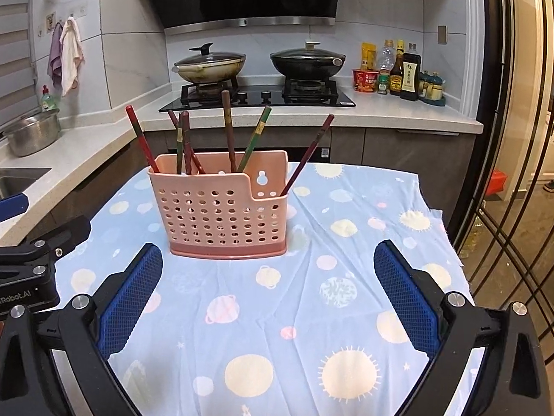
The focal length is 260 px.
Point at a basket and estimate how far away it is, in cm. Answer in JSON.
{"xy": [221, 213], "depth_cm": 34.0}
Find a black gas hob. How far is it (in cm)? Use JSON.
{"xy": [294, 93], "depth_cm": 104.8}
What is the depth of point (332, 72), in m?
0.997
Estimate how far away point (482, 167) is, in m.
0.839
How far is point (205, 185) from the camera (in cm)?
31.8
